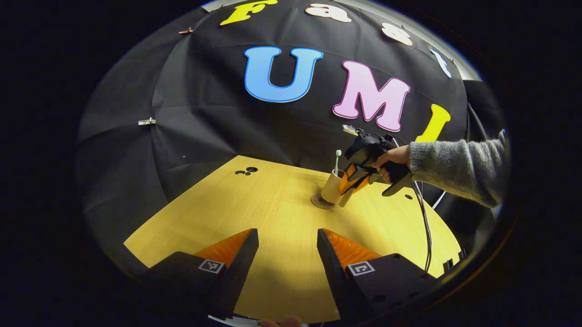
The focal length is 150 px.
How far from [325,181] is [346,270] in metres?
0.61

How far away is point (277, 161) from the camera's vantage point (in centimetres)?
76.4

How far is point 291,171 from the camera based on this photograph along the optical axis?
2.329ft

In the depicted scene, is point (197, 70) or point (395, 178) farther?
point (197, 70)

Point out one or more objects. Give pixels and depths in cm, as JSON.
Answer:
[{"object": "coaster", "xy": [318, 203], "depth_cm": 48.8}]

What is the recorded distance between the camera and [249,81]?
19.47 inches

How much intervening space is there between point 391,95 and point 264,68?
1.883 ft

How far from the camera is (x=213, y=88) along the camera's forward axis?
1.669 feet

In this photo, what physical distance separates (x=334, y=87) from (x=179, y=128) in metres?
0.73

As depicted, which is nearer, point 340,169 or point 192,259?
point 192,259

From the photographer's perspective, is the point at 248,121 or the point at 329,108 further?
the point at 248,121

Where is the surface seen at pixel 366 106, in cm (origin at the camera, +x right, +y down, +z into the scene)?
(33.1, -29.3, 51.7)

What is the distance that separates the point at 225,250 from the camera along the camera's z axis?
0.10 meters

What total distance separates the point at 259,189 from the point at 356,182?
33.3cm

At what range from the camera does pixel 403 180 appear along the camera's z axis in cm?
22.4

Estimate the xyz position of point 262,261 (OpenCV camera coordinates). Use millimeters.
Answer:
(-59, 229, 242)

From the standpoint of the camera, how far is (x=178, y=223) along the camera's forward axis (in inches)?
10.41

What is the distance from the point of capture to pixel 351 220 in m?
0.42
